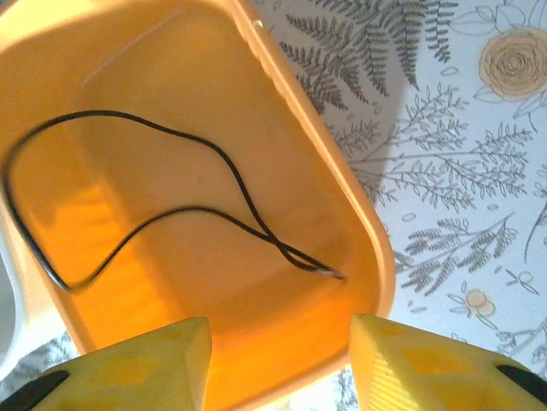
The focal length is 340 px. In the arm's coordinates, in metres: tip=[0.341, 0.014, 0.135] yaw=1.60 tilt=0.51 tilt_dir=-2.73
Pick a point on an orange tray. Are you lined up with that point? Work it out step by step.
Orange tray: pixel (376, 249)
Going straight down, the gripper lands at: (316, 267)
Gap right in the image ≈ 0.032 m
Gap up in the image ≈ 0.018 m
Image right, in the arm's axes = (cos(yaw), sin(yaw)) = (cos(1.60), sin(1.60)) = (-0.029, 1.000)
Image up, in the arm's axes = (-sin(yaw), cos(yaw)) = (-1.000, -0.029)
Move = gap right × image right + gap up × image up = 0.032 × (-0.029, 1.000) + 0.018 × (-1.000, -0.029) = (-0.019, 0.031) m
New position = tip + move = (0.341, 0.014) + (-0.019, 0.031) = (0.322, 0.045) m
Distance to move = √((-0.019)² + 0.031²) = 0.036 m
Lined up (within 0.02 m)? 0.036 ≥ 0.02, so no
